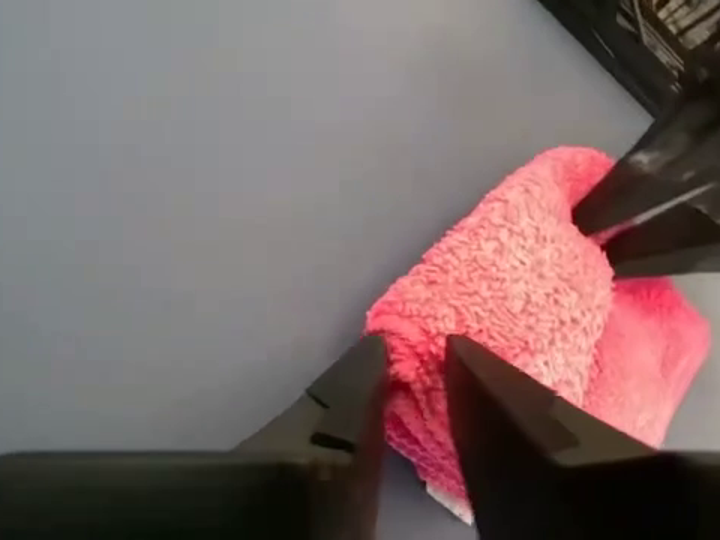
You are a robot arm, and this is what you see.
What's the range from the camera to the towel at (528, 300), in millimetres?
Roughly 127 millimetres
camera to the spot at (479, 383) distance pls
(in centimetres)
Roughly 7.9 centimetres
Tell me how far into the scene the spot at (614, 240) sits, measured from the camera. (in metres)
Roughly 0.166 metres
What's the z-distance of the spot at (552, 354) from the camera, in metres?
Roughly 0.124 metres
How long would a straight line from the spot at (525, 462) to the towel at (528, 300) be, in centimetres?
Roughly 7.1 centimetres
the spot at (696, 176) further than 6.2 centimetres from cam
Yep
